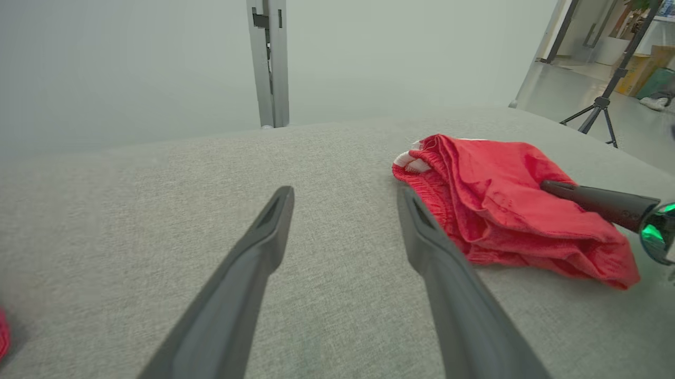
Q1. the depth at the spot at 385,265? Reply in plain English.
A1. Roughly 0.187 m.

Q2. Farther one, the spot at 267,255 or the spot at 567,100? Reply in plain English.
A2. The spot at 567,100.

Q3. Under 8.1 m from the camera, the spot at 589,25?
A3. Yes

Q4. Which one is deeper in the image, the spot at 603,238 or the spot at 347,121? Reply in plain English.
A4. The spot at 347,121 is the more distant one.

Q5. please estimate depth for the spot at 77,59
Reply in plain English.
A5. Maybe 0.438 m.

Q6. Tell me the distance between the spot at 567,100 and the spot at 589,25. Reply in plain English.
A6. ~2.206 m

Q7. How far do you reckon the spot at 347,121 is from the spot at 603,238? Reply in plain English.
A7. I'd say 0.329 m.

